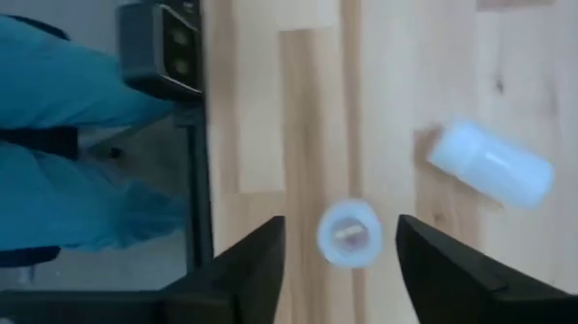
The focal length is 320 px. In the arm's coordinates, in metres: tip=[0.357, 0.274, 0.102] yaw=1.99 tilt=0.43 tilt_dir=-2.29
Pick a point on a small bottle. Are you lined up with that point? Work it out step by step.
Small bottle: pixel (508, 173)
Spot straight below the gripper: (351, 216)
Gap right in the picture ≈ 0.084 m
Gap up in the picture ≈ 0.022 m
Picture right, in the arm's axes = (cos(yaw), sin(yaw)) = (cos(1.99), sin(1.99)) = (-0.407, 0.913)
Picture up, in the arm's axes = (-sin(yaw), cos(yaw)) = (-0.913, -0.407)
Move = gap right * picture right + gap up * picture up = 0.084 * (-0.407, 0.913) + 0.022 * (-0.913, -0.407) = (-0.054, 0.068) m
Target = tip + move = (0.357, 0.274) + (-0.054, 0.068) = (0.303, 0.342) m
Distance to move = sqrt((-0.054)^2 + 0.068^2) = 0.087 m
Lined up (within 0.02 m)? 0.087 >= 0.02, so no
